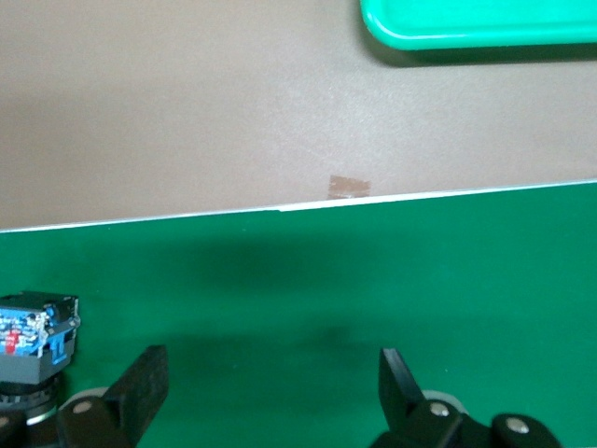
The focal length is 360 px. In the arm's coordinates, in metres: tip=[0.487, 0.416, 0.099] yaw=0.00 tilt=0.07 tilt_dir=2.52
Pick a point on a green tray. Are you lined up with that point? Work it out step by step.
Green tray: pixel (405, 23)
Where the gripper would land: (284, 328)
Gap right in the picture ≈ 0.079 m
Gap up in the picture ≈ 0.189 m
Picture right, in the arm's axes = (cos(yaw), sin(yaw)) = (cos(0.00), sin(0.00)) = (1.000, 0.000)
Picture up, in the arm's axes = (-sin(yaw), cos(yaw)) = (0.000, 1.000)
Move = gap right × picture right + gap up × picture up = 0.079 × (1.000, 0.000) + 0.189 × (0.000, 1.000) = (0.079, 0.189) m
Goal = tip + move = (0.487, 0.416) + (0.079, 0.189) = (0.566, 0.605) m
Length of the move = √(0.079² + 0.189²) = 0.205 m
Lined up (within 0.02 m)? 0.205 ≥ 0.02, so no
